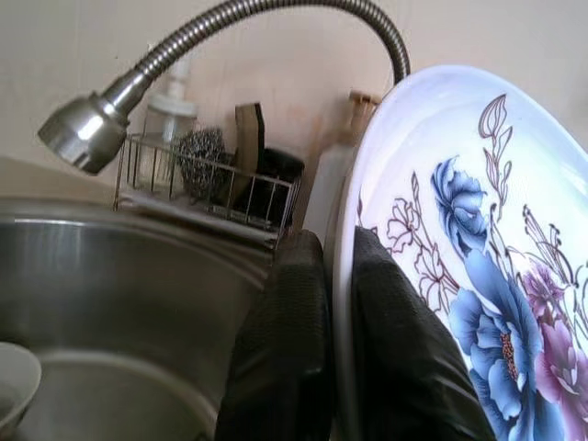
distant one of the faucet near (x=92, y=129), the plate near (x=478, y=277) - The faucet
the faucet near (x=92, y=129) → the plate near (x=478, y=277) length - 21.3 cm
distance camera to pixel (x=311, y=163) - 43.8 cm
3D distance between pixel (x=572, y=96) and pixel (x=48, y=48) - 61.0 cm
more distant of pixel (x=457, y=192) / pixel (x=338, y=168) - Pixel (x=338, y=168)
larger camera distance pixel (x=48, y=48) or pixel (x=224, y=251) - Pixel (x=48, y=48)
